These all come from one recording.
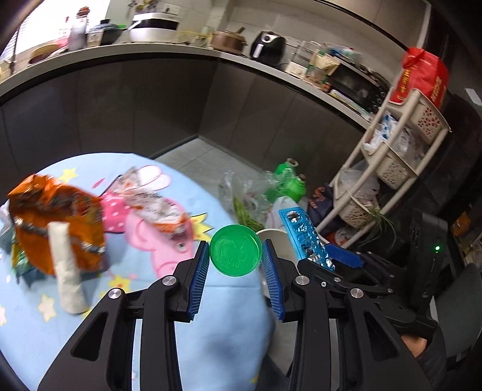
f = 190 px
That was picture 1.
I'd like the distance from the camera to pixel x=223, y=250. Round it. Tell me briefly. Somewhere near 5in.
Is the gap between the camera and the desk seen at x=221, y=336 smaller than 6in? no
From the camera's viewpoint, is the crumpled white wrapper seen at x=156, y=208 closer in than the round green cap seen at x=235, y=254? no
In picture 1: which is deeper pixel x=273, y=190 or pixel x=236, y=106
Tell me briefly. Pixel x=236, y=106 sits farther back.
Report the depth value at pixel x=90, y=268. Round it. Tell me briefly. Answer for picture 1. It's 7in away.
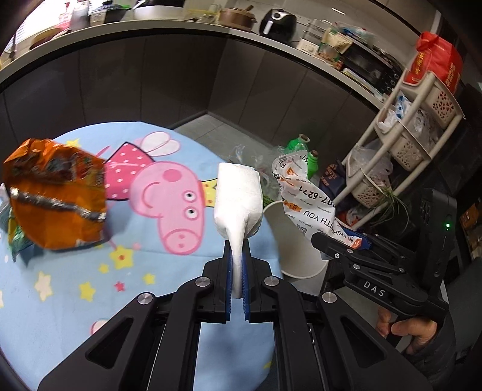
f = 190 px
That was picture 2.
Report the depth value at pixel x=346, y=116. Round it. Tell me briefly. It's 37in away.
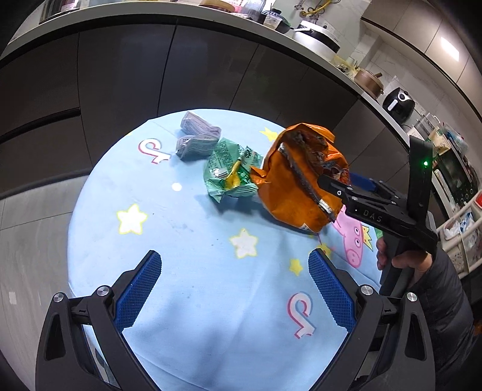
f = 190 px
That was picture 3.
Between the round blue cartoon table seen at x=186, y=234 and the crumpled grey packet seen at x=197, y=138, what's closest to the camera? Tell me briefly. That's the round blue cartoon table.
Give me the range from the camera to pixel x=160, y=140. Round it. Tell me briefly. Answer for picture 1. The camera is 45in from pixel x=160, y=140.
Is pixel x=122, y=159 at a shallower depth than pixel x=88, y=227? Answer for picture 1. no
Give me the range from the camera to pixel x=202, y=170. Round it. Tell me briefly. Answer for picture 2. Approximately 12in.
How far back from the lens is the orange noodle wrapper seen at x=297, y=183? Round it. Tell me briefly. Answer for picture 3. I'd estimate 9in.
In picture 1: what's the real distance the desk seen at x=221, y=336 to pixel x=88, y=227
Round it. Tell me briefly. That's roughly 8in.
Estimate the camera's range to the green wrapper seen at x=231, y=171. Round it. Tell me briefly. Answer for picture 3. Its depth is about 9in.
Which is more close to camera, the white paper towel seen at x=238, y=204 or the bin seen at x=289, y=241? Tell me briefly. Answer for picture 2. Should be the white paper towel.
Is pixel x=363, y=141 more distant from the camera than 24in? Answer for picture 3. yes
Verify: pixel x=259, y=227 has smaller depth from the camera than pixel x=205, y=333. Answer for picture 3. no
